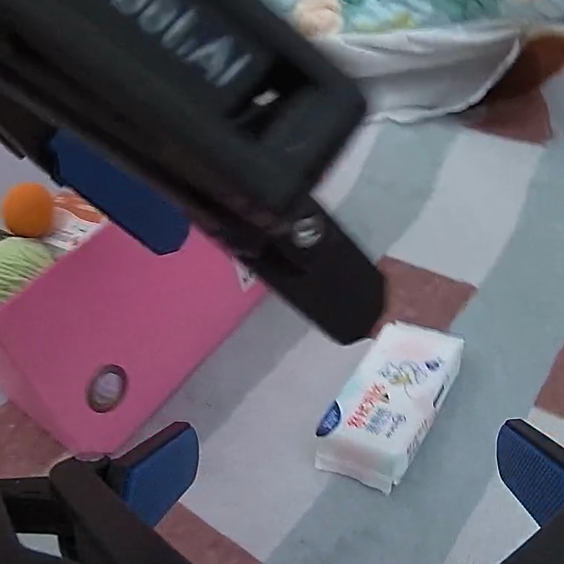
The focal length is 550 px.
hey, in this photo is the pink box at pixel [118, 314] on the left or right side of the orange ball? Right
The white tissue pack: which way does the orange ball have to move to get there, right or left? Right
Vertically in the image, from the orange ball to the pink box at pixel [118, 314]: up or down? Down
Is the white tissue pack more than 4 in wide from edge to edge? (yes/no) No
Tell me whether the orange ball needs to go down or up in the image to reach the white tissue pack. Down
